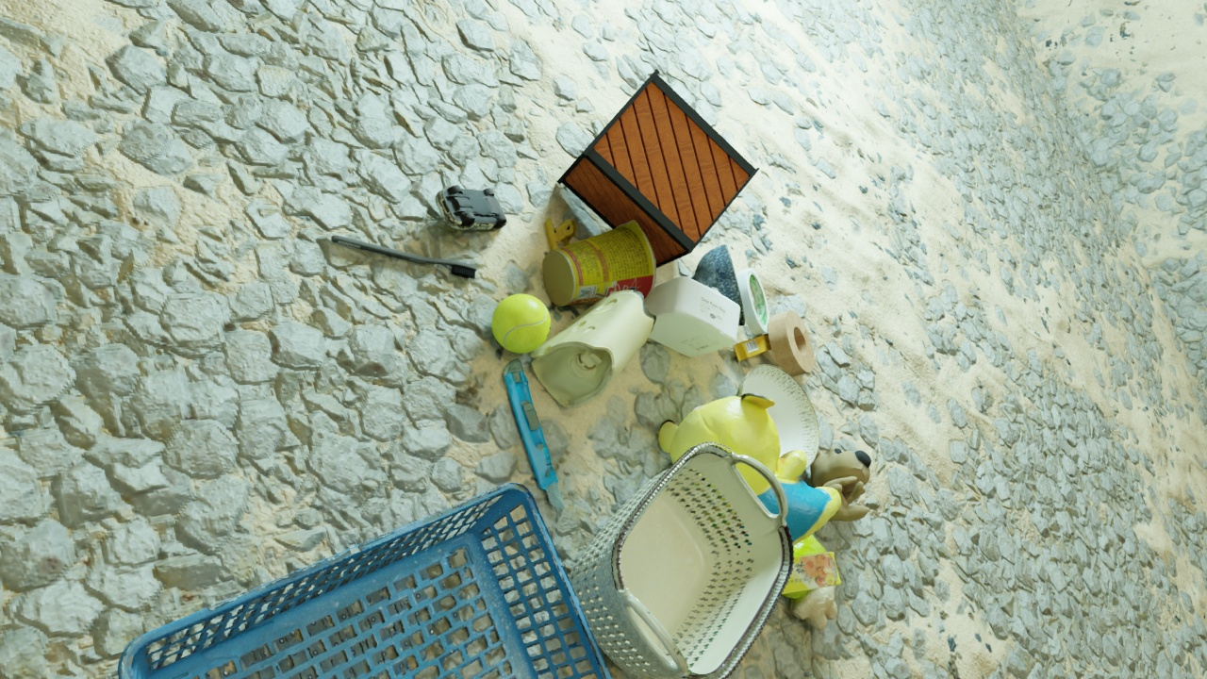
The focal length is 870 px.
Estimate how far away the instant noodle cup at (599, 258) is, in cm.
104.3
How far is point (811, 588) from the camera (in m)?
1.065
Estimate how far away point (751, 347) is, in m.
1.214
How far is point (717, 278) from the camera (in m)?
1.143
